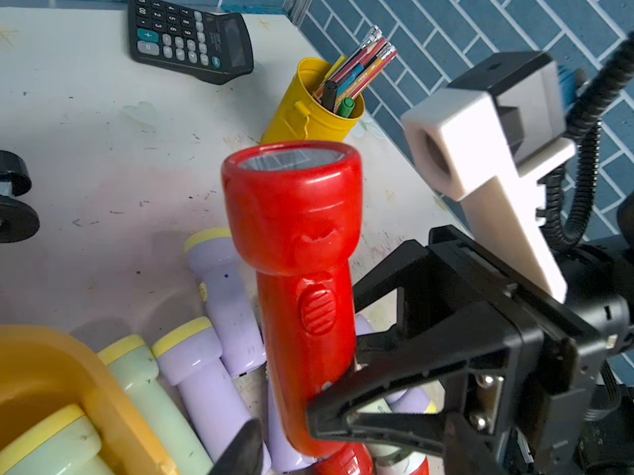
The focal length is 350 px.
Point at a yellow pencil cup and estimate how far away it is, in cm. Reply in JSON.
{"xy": [300, 121], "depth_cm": 40.0}
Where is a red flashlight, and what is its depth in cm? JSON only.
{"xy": [289, 184], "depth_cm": 9.8}
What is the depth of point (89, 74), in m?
0.38
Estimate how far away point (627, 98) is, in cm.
50.6
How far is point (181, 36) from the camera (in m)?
0.46
